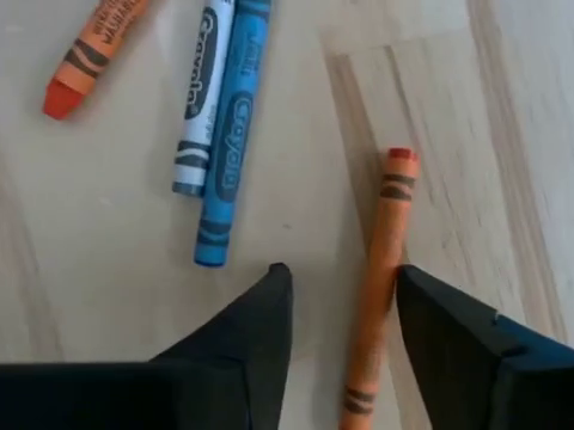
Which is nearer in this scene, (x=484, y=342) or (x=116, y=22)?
(x=484, y=342)

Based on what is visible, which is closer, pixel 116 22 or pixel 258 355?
pixel 258 355

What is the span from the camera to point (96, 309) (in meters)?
0.111

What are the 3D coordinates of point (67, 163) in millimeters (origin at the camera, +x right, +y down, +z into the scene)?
(-60, -14, 109)

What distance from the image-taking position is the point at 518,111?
10.8 cm

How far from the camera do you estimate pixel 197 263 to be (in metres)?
0.104

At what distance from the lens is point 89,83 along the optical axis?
0.103m

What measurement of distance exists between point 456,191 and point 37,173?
0.117 metres

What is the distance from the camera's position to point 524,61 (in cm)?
10.7

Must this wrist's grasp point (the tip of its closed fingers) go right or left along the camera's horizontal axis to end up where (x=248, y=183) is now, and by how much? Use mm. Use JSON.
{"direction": "left", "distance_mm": 29}

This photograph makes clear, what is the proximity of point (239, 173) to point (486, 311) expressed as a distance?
0.221ft

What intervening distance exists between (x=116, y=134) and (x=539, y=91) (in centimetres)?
12.1

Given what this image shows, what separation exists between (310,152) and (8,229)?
0.085 m

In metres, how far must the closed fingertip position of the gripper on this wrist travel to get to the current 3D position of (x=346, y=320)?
0.013

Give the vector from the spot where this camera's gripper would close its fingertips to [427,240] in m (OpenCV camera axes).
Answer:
(0.023, -0.011, 0.002)

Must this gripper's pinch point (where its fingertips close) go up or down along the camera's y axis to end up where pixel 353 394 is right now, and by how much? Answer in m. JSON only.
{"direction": "down", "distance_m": 0.033}

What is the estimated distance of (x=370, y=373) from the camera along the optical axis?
0.107 metres

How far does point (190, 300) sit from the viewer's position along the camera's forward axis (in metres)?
0.111

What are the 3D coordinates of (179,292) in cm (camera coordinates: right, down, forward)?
(-3.0, 2.2, 11.1)

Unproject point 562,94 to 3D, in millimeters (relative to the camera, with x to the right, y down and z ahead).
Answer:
(81, -35, 108)

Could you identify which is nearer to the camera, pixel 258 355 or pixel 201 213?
pixel 258 355

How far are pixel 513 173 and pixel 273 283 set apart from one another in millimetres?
77

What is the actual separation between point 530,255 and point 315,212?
2.59 inches

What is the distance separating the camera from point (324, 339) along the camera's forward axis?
0.112 meters

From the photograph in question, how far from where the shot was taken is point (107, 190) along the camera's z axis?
0.109 metres
